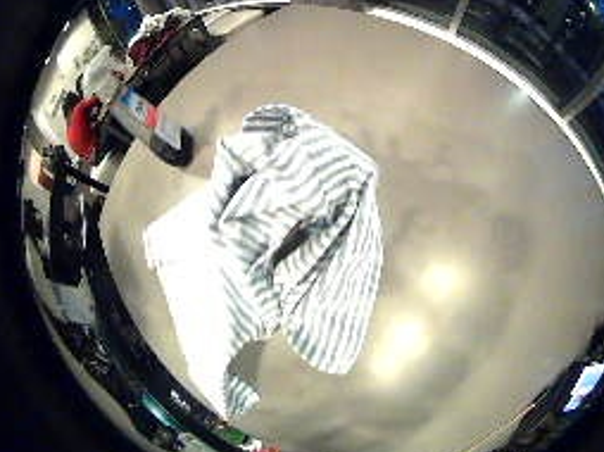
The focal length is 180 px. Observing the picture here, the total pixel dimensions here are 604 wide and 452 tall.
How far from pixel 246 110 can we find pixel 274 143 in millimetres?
198

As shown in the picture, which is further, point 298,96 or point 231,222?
point 298,96

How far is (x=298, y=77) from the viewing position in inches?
10.37

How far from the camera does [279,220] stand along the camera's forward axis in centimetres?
17.1

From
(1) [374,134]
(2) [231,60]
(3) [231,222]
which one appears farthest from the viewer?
(2) [231,60]

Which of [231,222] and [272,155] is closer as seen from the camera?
[272,155]

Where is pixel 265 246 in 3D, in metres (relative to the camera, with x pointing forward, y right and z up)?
(0.194, -0.039, -0.022)

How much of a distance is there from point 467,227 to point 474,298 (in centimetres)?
10.3

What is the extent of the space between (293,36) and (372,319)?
598 millimetres

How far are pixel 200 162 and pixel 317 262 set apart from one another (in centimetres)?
25.2

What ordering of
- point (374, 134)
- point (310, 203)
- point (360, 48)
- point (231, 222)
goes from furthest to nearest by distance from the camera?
point (360, 48) > point (374, 134) > point (231, 222) > point (310, 203)

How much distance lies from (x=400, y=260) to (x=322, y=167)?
0.150m

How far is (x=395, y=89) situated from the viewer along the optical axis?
22.5 centimetres

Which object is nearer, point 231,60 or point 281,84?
point 281,84

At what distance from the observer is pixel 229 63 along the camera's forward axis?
1.040 feet

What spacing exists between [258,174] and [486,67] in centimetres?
62.0

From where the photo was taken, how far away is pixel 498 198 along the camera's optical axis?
0.168m

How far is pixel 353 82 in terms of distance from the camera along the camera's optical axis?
242 millimetres

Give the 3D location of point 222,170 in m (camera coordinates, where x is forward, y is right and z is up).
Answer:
(0.146, -0.070, 0.045)

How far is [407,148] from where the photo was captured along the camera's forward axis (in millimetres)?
210

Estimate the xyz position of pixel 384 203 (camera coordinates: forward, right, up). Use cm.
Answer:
(21.0, 10.3, 2.7)

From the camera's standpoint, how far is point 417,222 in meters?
0.198

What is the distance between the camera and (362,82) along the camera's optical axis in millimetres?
239
